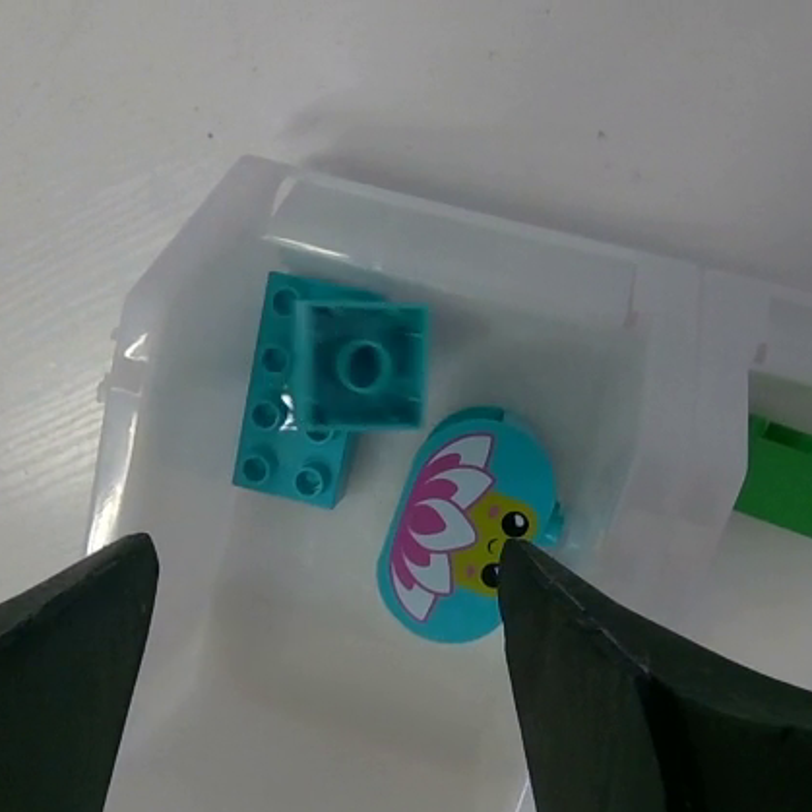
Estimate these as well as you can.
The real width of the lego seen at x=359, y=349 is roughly 3.4 centimetres.
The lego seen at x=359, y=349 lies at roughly 19.6 centimetres from the camera.
